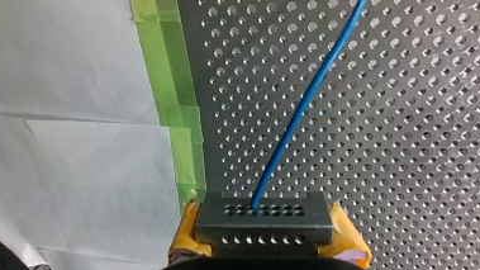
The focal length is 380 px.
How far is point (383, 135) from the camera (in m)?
0.425
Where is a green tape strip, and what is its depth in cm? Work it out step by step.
Location: (172, 95)
Edges: (156, 103), (194, 96)
Apparent span = sqrt((194 - 156)**2 + (103 - 96)**2) = 39 px
True span ~ 4.7 cm
Depth = focal length * true span / apparent span = 380 * 4.7 / 39 = 45.8 cm
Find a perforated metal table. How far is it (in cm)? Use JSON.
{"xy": [432, 127], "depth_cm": 41.2}
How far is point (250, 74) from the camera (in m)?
0.413
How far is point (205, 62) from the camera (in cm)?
41.4
